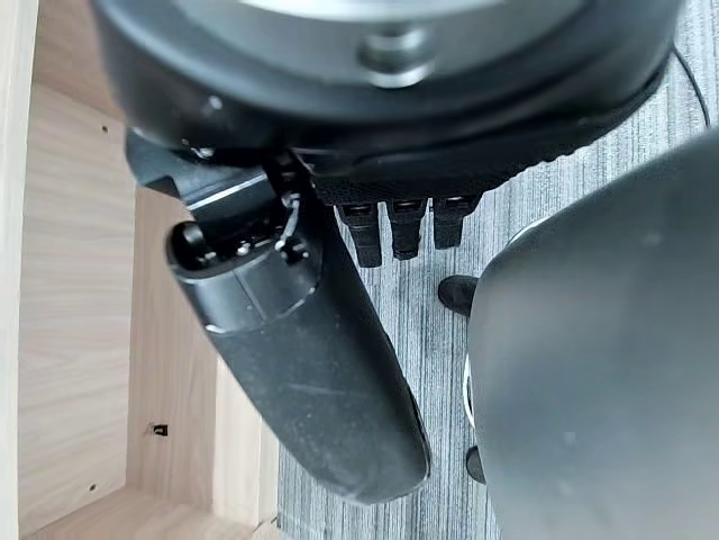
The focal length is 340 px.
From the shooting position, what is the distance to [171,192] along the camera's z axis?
0.063 meters

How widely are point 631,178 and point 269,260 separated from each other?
9.9 centimetres

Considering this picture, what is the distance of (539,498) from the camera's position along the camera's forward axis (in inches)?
4.47

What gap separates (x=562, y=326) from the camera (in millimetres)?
103

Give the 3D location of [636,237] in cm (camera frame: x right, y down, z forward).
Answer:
(7.1, -1.1, 8.7)

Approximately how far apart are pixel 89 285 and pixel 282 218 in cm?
59.7

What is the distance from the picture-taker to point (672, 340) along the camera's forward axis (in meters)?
0.079

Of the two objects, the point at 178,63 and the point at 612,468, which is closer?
the point at 178,63

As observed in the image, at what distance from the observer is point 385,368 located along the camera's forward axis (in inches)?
3.69

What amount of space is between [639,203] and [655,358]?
0.039m

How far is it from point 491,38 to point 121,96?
5.3 centimetres

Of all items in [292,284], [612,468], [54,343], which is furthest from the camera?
[54,343]

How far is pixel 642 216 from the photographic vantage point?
0.086 meters

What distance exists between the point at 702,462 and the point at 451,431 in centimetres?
54.2

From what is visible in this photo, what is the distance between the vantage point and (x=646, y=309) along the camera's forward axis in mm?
84

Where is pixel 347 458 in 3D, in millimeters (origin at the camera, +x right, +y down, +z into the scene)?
(-3, 47, 90)

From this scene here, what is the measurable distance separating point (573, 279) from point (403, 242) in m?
0.062

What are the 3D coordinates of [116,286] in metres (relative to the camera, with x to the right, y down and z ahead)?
(-0.397, 0.011, 0.559)

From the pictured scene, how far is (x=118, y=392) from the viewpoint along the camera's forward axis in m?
0.574

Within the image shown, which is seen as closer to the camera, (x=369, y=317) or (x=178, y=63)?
(x=178, y=63)

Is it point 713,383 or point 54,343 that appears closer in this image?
point 713,383

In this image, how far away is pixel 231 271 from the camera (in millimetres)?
62

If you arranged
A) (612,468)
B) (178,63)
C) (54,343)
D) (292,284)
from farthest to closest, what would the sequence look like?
(54,343) → (612,468) → (292,284) → (178,63)
